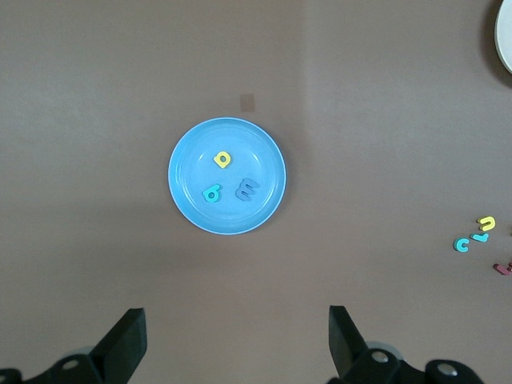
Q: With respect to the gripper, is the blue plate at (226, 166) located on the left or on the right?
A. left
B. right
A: A
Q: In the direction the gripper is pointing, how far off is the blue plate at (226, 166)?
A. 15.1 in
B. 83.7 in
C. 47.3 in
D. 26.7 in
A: A
